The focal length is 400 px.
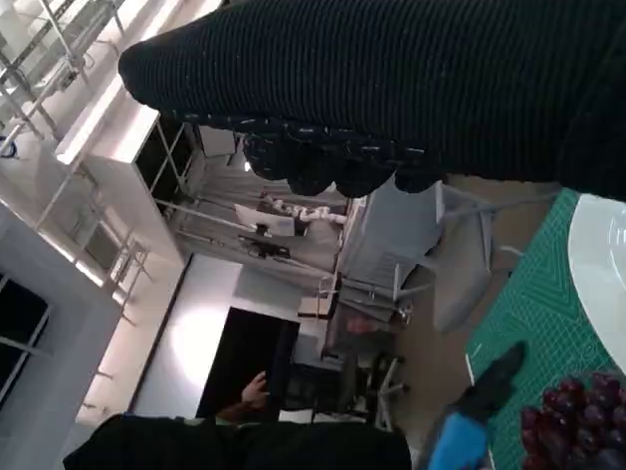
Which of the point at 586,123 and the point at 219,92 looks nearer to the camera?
the point at 586,123

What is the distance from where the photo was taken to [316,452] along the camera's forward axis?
69.9cm

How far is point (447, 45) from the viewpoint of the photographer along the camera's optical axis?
0.062 m

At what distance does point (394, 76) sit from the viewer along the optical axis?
0.219 feet

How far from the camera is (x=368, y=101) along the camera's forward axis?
0.230 feet

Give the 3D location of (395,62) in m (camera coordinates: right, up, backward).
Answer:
(0.014, 0.029, -0.066)

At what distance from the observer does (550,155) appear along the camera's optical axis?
0.061 meters

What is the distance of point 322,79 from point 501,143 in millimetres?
32

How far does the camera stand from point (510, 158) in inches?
2.51

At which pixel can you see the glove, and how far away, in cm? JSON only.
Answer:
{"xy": [391, 86], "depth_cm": 6.7}

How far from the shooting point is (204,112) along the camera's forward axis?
8.5cm

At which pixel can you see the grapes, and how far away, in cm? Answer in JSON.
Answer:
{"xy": [570, 419], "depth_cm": 32.8}

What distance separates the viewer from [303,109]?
0.246ft

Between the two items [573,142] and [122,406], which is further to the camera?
[122,406]

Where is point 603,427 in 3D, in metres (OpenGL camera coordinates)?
(0.216, -0.143, -0.299)

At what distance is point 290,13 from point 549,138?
0.162 feet

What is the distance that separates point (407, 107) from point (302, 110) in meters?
0.020

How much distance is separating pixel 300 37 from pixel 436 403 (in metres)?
2.580
